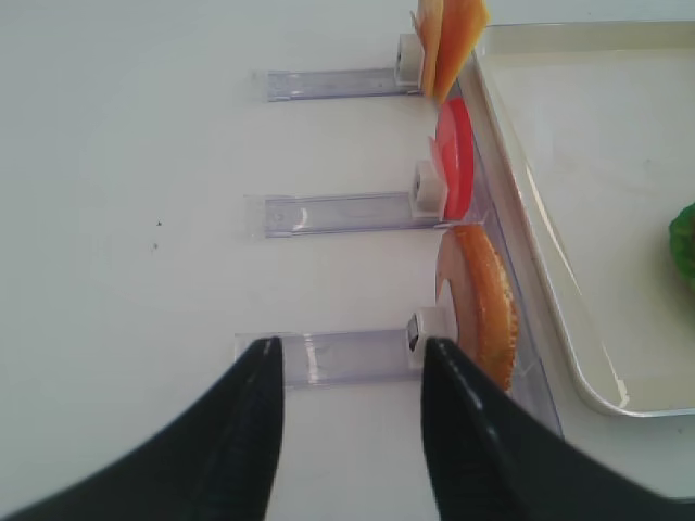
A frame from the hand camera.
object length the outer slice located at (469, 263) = 84 mm
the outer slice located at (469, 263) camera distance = 261 mm
